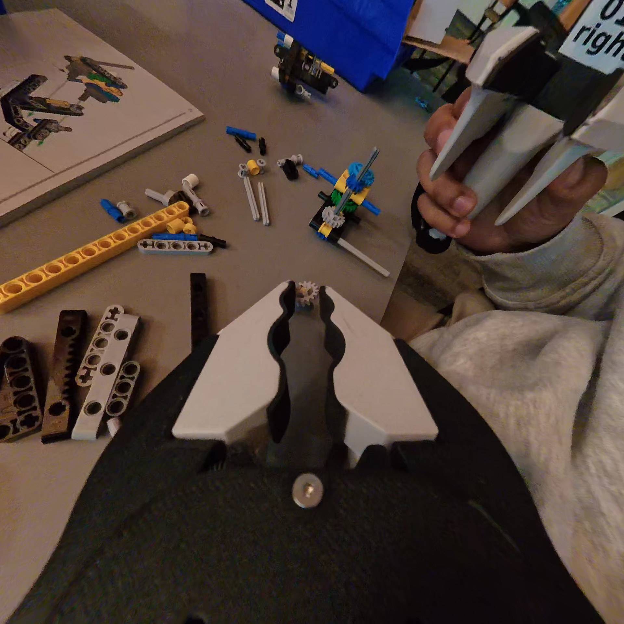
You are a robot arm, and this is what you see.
Of the open manual near (77, 101) and the worktop near (219, 67), the one sitting further away is the worktop.
Comparing the black sub-build near (304, 71) and the small grey gear near (307, 293), the more distant object is the black sub-build.
The photo places the blue bin near (341, 33) at a depth of 30.5 cm.
